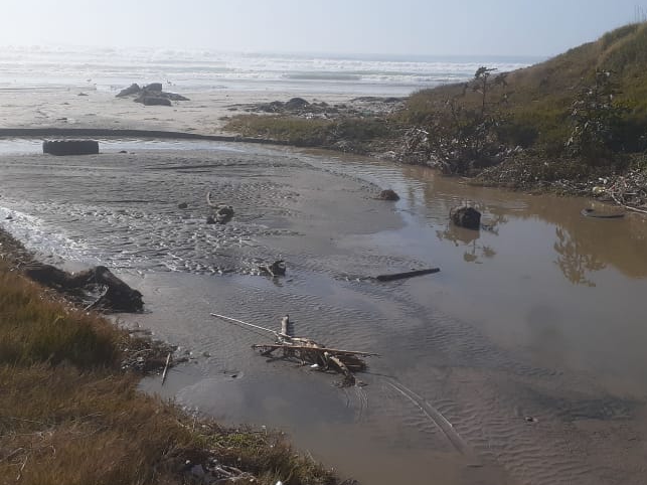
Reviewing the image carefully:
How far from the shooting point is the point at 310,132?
25981 millimetres

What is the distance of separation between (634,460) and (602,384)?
1421mm

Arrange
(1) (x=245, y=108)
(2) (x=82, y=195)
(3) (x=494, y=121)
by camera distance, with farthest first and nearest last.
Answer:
(1) (x=245, y=108)
(3) (x=494, y=121)
(2) (x=82, y=195)

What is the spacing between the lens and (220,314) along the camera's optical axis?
8.97 metres

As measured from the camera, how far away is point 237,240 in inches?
484

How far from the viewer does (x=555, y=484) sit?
218 inches

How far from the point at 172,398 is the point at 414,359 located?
102 inches

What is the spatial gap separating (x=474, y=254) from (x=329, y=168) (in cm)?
887

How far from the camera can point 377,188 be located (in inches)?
679

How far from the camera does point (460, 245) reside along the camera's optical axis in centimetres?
1263

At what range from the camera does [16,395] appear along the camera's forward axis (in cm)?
578

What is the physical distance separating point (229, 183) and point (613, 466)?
12647 millimetres

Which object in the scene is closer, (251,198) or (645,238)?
(645,238)

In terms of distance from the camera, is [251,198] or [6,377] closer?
[6,377]

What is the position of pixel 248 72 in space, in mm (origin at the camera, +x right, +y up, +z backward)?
(-7909, 17883, -77307)

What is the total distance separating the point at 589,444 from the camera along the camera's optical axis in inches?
241

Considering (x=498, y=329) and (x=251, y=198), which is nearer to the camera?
(x=498, y=329)

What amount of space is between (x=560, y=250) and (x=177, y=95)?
33914 millimetres

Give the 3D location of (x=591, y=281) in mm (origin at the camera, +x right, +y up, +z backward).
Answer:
(4048, -586, -10843)

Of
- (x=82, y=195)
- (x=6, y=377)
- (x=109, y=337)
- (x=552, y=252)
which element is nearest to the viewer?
(x=6, y=377)

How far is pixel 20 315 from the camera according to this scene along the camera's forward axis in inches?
289

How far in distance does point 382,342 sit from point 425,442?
2.16 meters

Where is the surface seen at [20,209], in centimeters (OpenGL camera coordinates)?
(-582, 63, -1434)
